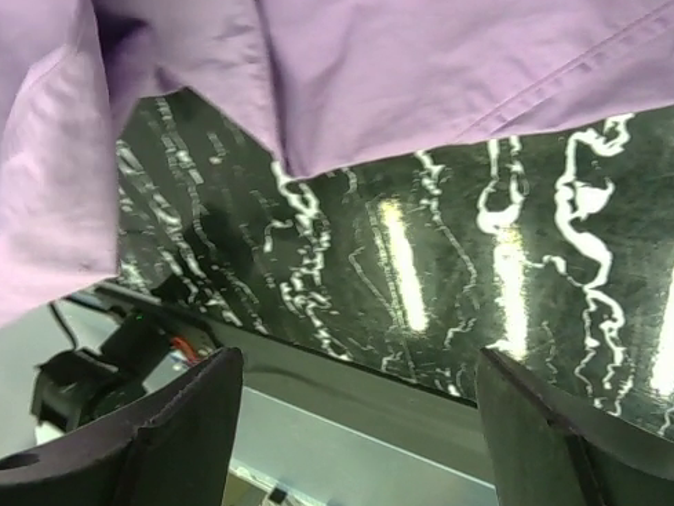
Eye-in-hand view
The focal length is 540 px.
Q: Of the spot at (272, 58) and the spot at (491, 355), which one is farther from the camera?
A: spot at (272, 58)
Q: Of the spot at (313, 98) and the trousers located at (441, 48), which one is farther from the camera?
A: spot at (313, 98)
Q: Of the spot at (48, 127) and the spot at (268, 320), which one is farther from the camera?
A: spot at (268, 320)
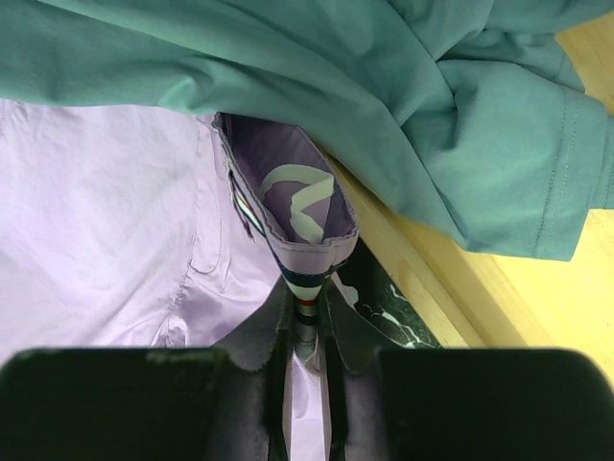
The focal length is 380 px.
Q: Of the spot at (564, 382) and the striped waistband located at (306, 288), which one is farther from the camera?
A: striped waistband located at (306, 288)
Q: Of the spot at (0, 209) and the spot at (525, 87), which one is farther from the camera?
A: spot at (0, 209)
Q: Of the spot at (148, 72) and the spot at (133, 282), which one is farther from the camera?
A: spot at (133, 282)
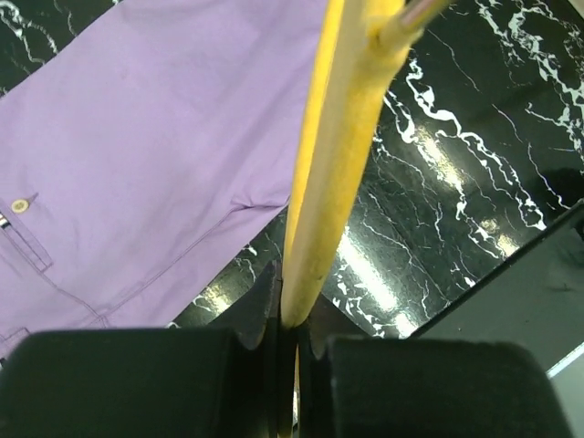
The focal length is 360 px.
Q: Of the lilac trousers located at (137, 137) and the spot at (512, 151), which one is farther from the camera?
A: spot at (512, 151)
